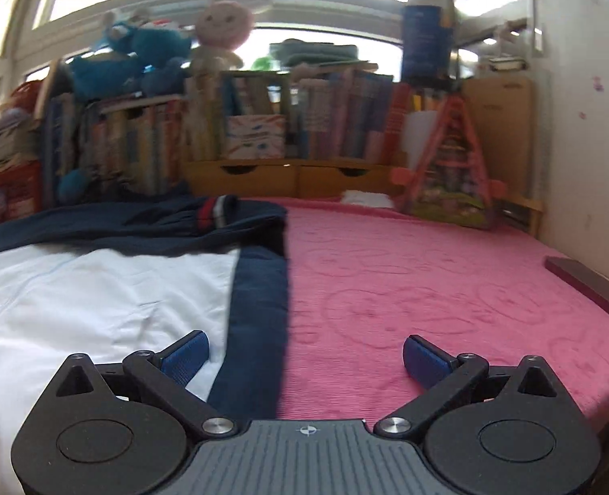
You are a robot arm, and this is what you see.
depth reading for the pink toy house at pixel (450, 174) (inches) ... 18.6
distance from the surface at (169, 35) to the pink toy house at pixel (450, 174) (inches) ... 25.3
point-to-point distance the surface at (381, 115)–the surface at (413, 232) (inches) ... 14.1
farther item, the surface at (381, 115) vs the surface at (190, 225) ... surface at (381, 115)
further back: the surface at (413, 232) or the surface at (87, 96) ... surface at (87, 96)
the surface at (406, 117) camera depth (inches) ... 24.4
